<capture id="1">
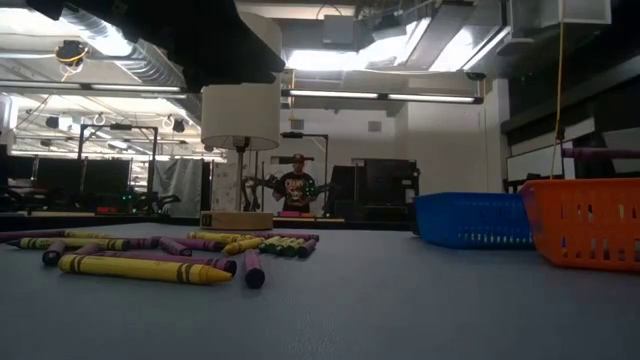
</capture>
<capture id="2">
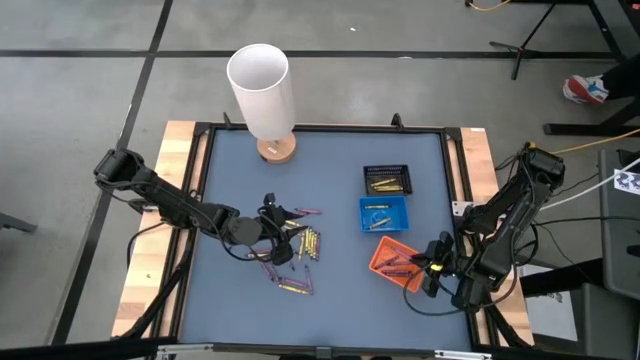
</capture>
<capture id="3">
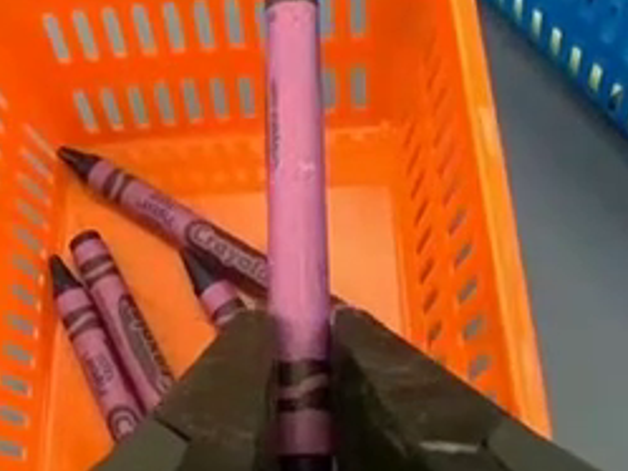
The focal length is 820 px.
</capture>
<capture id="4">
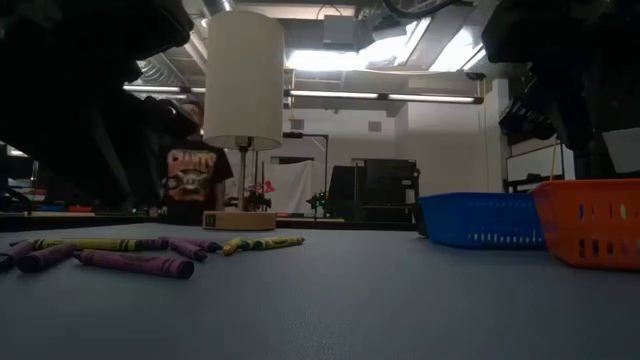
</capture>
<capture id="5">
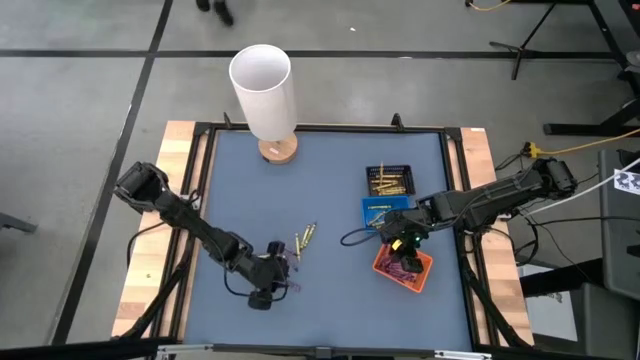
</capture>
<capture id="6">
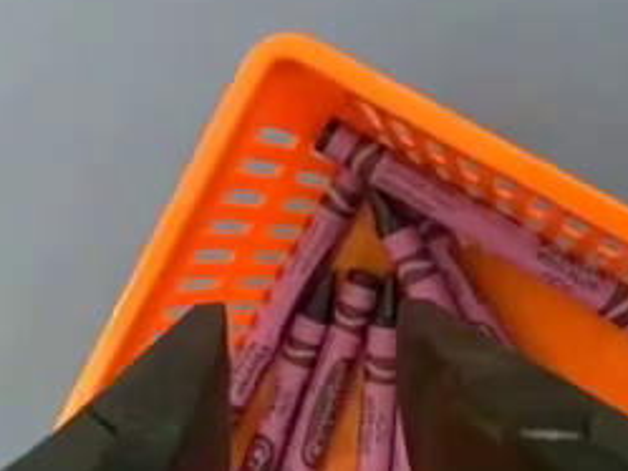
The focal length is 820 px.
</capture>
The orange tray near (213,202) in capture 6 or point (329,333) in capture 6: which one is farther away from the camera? point (329,333) in capture 6
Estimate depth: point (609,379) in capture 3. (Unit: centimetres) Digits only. 18.8
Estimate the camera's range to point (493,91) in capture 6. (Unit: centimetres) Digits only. 18.9
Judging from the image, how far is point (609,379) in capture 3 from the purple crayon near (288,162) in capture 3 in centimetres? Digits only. 11.2
